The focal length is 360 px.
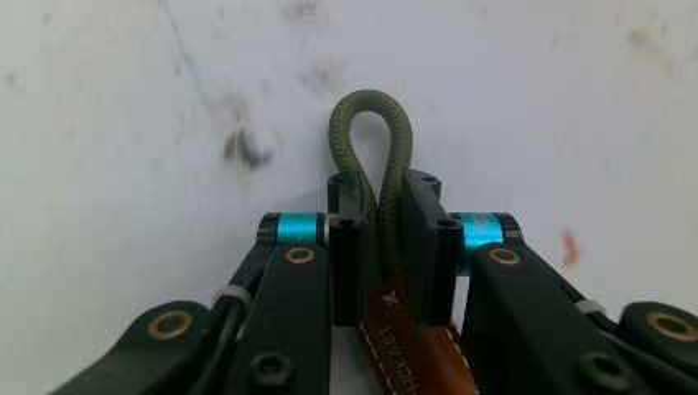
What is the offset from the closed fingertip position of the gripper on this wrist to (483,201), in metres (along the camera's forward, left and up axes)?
(0.010, -0.037, 0.006)

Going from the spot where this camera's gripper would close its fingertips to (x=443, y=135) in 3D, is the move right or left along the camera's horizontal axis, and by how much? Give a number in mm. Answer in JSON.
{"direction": "right", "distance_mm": 25}

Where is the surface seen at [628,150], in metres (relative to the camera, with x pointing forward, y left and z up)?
(0.135, -0.106, 0.018)

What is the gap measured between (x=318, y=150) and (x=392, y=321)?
0.213 ft

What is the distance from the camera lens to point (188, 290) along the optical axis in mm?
106

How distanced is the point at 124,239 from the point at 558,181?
0.485ft

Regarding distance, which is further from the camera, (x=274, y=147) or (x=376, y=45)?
(x=376, y=45)

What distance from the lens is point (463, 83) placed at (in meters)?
0.14

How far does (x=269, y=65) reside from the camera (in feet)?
0.46

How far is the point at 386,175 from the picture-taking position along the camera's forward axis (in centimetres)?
10.3

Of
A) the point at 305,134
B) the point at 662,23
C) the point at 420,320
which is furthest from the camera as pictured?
the point at 662,23

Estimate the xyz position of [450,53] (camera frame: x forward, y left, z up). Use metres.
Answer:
(0.149, -0.042, 0.060)

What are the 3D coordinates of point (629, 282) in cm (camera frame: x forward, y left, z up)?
(11.5, -9.1, -2.8)

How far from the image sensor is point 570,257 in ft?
0.39

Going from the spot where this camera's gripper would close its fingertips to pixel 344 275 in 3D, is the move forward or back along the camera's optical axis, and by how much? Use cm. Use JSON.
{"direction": "back", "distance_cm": 3.4}

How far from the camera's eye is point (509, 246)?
0.247ft

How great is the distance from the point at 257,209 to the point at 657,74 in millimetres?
174

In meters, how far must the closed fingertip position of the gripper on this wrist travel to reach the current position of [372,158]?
0.02

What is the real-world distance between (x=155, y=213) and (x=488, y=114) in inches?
4.88

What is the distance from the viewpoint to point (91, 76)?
0.439 feet

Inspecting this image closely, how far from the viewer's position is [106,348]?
3.90 inches

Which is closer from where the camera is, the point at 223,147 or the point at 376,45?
the point at 223,147

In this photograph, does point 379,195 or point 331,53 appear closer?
point 379,195

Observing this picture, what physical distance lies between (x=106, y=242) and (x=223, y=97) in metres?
0.06

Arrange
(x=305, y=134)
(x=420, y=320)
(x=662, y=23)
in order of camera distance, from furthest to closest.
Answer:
(x=662, y=23), (x=305, y=134), (x=420, y=320)

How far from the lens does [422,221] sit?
0.08 metres

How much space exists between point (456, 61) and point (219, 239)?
0.12 meters
